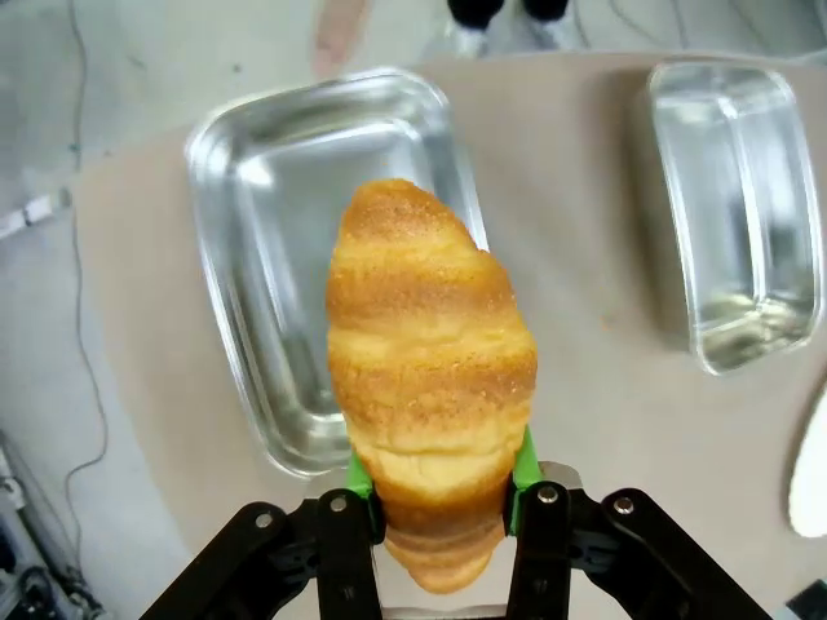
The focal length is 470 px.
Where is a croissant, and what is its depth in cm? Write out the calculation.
Pixel: (432, 349)
Endpoints: (342, 409), (535, 345)
Span in the image = √((535 − 342)² + (409 − 345)²) = 203 px
Actual span ≈ 5.1 cm
Depth = focal length × actual span / span in the image = 470 × 5.1 / 203 = 11.8 cm
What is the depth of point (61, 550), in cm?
120.2
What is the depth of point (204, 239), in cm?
19.9
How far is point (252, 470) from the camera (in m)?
0.273
